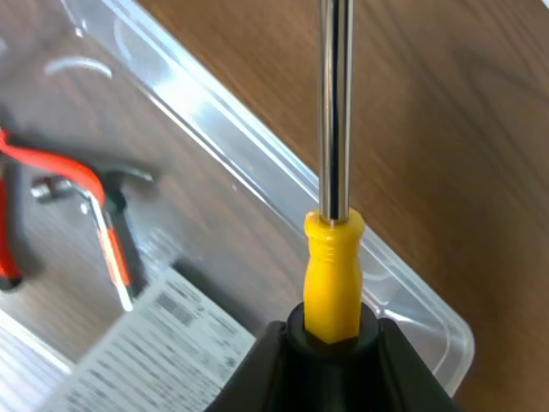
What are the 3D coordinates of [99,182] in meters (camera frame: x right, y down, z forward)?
(-0.101, -0.014, 0.260)

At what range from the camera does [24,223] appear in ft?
0.912

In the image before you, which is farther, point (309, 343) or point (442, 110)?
point (442, 110)

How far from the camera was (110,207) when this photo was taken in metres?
0.283

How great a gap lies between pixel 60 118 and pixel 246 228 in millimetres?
137

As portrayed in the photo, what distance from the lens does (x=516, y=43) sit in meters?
0.350

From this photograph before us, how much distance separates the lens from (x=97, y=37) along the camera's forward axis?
289mm

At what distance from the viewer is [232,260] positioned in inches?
11.80

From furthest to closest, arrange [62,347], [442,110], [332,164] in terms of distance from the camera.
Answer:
[442,110], [62,347], [332,164]

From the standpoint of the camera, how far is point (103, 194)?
26.2cm

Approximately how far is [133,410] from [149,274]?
9.0cm

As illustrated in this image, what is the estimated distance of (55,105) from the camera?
0.928ft

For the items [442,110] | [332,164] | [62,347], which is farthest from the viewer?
[442,110]

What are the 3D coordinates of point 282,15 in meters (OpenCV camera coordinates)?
(0.007, -0.141, 0.312)

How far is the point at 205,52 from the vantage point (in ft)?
0.987

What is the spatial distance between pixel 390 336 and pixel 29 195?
265 millimetres

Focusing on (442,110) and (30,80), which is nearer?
(30,80)

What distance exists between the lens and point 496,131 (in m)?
0.344

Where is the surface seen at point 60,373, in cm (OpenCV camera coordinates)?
(-13.1, 10.4, 27.9)

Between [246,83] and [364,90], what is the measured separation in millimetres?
91

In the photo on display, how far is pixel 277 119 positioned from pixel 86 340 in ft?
0.629

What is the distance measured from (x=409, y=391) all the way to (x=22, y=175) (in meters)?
0.282
